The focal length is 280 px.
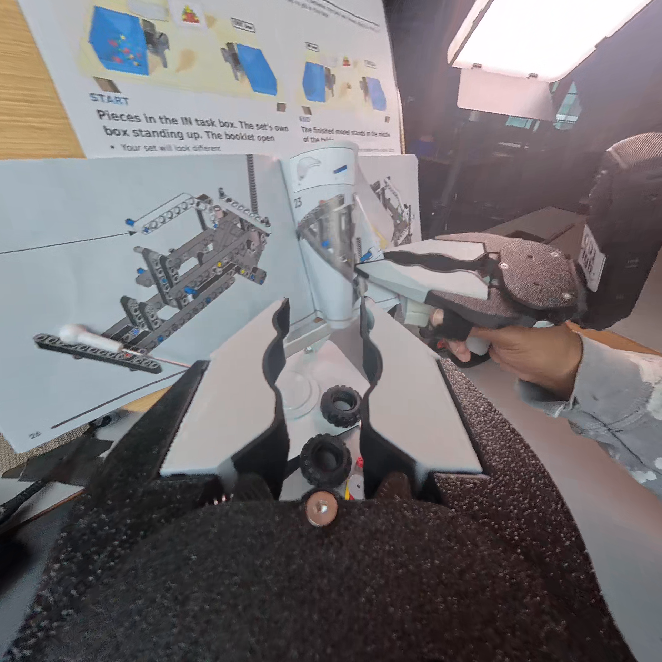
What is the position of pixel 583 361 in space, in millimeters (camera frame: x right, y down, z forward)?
(208, 25, 228)

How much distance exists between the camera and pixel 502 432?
0.233ft

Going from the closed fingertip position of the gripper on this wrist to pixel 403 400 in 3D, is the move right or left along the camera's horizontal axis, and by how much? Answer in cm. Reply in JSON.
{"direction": "right", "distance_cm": 2.1}

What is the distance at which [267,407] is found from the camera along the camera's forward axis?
77mm

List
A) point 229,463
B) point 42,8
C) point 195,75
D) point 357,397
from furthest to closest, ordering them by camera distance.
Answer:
point 357,397 → point 195,75 → point 42,8 → point 229,463

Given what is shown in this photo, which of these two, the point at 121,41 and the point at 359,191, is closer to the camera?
the point at 121,41

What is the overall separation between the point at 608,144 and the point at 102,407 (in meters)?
4.720

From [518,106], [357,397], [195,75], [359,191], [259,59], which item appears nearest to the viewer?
[195,75]

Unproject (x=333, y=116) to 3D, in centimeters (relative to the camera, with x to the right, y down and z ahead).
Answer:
(0.2, -18.3, 23.7)

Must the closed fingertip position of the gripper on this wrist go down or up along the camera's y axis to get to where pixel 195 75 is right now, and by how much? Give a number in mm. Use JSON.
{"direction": "up", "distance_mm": 136}

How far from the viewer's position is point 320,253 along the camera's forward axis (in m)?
0.214

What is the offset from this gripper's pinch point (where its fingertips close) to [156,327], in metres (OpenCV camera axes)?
(-0.103, 0.012, 0.011)

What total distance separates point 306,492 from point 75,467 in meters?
0.233

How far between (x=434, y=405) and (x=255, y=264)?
0.535 feet

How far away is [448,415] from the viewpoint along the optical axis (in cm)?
7.5

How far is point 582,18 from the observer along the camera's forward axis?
0.368 m

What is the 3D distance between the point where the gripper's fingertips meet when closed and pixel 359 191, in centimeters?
16.5

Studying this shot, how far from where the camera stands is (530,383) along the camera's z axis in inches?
10.94

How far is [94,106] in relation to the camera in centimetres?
13.6

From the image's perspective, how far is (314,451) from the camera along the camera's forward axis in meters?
0.301

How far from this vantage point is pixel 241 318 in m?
0.199

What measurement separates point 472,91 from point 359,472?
1.904ft

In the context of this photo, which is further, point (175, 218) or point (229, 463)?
point (175, 218)

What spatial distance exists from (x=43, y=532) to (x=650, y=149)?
1.620ft

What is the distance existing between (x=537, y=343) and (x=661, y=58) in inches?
200.69

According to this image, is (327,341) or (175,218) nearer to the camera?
(175,218)

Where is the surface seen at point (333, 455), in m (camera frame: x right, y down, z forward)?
(0.003, 0.141, 0.314)
